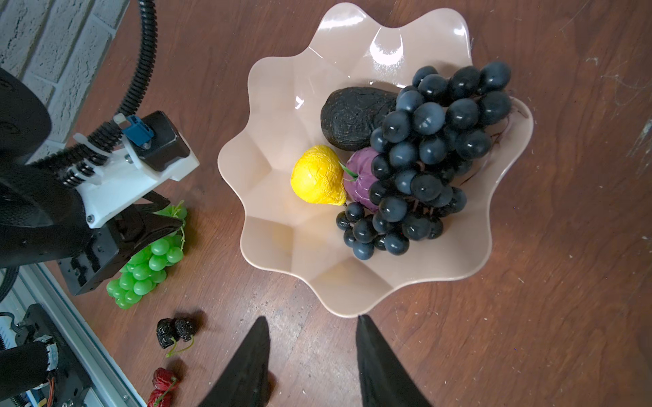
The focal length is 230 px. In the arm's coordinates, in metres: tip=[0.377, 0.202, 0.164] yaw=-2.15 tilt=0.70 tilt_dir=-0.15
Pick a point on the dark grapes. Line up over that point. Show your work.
Dark grapes: pixel (429, 141)
Going straight down, the gripper lands at: (351, 282)
Gap right in the picture ≈ 0.060 m
Gap up in the picture ≈ 0.092 m
Picture right, in the arm's axes = (cos(yaw), sin(yaw)) = (cos(-2.15), sin(-2.15)) = (-0.547, -0.837)
Picture up, in the arm's axes = (-sin(yaw), cos(yaw)) = (0.837, -0.547)
Move = gap right × picture right + gap up × picture up = 0.060 × (-0.547, -0.837) + 0.092 × (0.837, -0.547) = (0.044, -0.101) m
Target = tip + move = (0.377, 0.202) + (0.044, -0.101) = (0.421, 0.101) m
Length of the move = √(0.044² + (-0.101)²) = 0.110 m
Lined up already (within 0.02 m)? 0.110 ≥ 0.02, so no
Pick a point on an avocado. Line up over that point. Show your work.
Avocado: pixel (352, 116)
Going straight down, the gripper lands at: (351, 282)
Gap right in the picture ≈ 0.007 m
Gap up in the picture ≈ 0.134 m
Picture right, in the arm's axes = (cos(yaw), sin(yaw)) = (cos(-2.15), sin(-2.15)) = (-0.547, -0.837)
Picture up, in the arm's axes = (-sin(yaw), cos(yaw)) = (0.837, -0.547)
Move = gap right × picture right + gap up × picture up = 0.007 × (-0.547, -0.837) + 0.134 × (0.837, -0.547) = (0.108, -0.079) m
Target = tip + move = (0.377, 0.202) + (0.108, -0.079) = (0.485, 0.123) m
Length of the move = √(0.108² + (-0.079)²) = 0.134 m
Lined up already (within 0.02 m)? 0.134 ≥ 0.02, so no
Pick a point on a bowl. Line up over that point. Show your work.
Bowl: pixel (282, 226)
Going straight down, the gripper lands at: (351, 282)
Gap right in the picture ≈ -0.075 m
Gap up in the picture ≈ 0.047 m
Picture right, in the arm's axes = (cos(yaw), sin(yaw)) = (cos(-2.15), sin(-2.15)) = (-0.547, -0.837)
Picture up, in the arm's axes = (-sin(yaw), cos(yaw)) = (0.837, -0.547)
Move = gap right × picture right + gap up × picture up = -0.075 × (-0.547, -0.837) + 0.047 × (0.837, -0.547) = (0.080, 0.037) m
Target = tip + move = (0.377, 0.202) + (0.080, 0.037) = (0.457, 0.239) m
Length of the move = √(0.080² + 0.037²) = 0.088 m
Lined up already (within 0.02 m)? 0.088 ≥ 0.02, so no
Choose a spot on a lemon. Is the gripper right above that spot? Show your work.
Lemon: pixel (318, 176)
Going straight down, the gripper lands at: (351, 282)
Gap right in the picture ≈ -0.029 m
Gap up in the picture ≈ 0.088 m
Picture right, in the arm's axes = (cos(yaw), sin(yaw)) = (cos(-2.15), sin(-2.15)) = (-0.547, -0.837)
Picture up, in the arm's axes = (-sin(yaw), cos(yaw)) = (0.837, -0.547)
Move = gap right × picture right + gap up × picture up = -0.029 × (-0.547, -0.837) + 0.088 × (0.837, -0.547) = (0.090, -0.024) m
Target = tip + move = (0.377, 0.202) + (0.090, -0.024) = (0.467, 0.178) m
Length of the move = √(0.090² + (-0.024)²) = 0.093 m
Lined up (within 0.02 m)? 0.093 ≥ 0.02, so no
